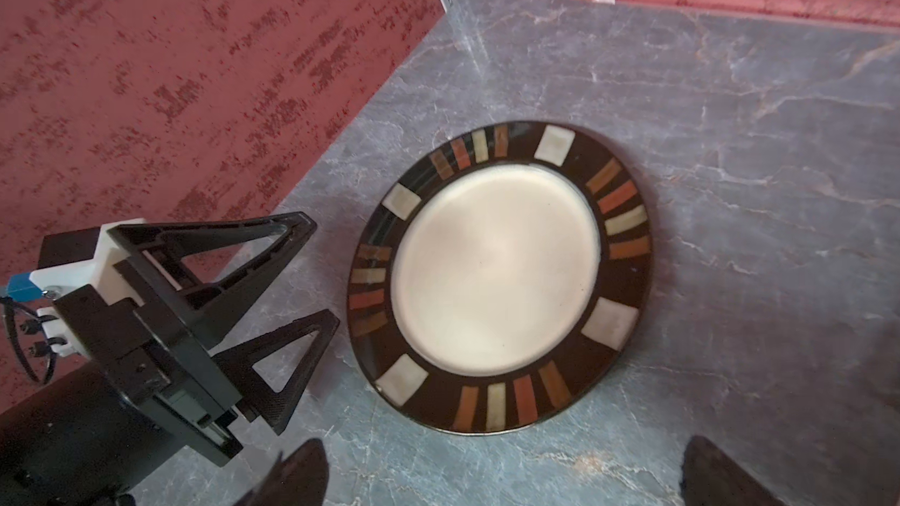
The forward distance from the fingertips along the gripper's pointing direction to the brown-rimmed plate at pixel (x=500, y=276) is 16 cm.
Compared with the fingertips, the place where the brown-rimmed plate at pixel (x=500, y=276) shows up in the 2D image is higher.
